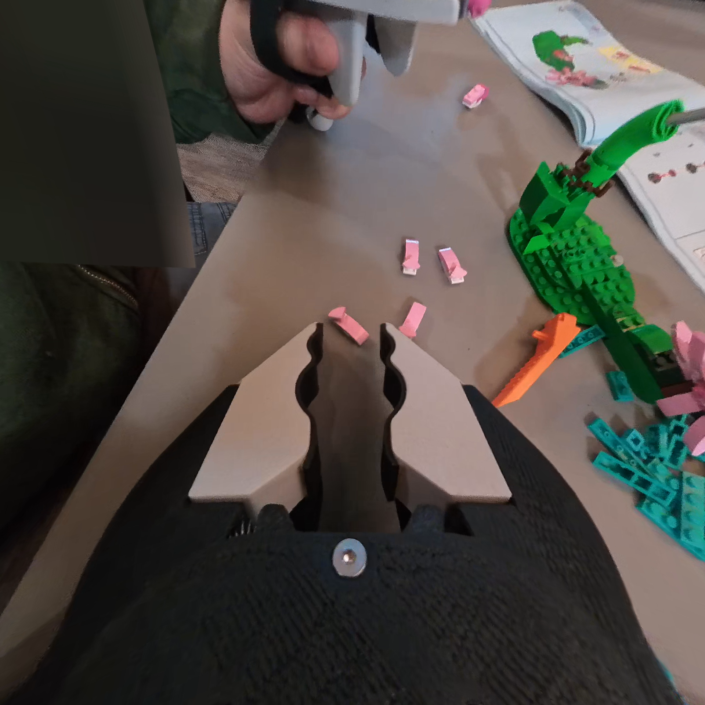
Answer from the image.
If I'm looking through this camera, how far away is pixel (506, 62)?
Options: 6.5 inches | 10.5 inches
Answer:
10.5 inches
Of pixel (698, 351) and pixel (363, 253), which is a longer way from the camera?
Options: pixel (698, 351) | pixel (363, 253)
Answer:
pixel (363, 253)
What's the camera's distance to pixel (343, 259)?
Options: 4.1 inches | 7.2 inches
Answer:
7.2 inches
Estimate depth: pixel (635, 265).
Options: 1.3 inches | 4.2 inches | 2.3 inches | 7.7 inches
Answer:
7.7 inches
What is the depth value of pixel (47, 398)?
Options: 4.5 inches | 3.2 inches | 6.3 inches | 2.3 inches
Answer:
6.3 inches
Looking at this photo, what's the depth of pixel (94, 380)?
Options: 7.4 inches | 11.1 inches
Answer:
7.4 inches
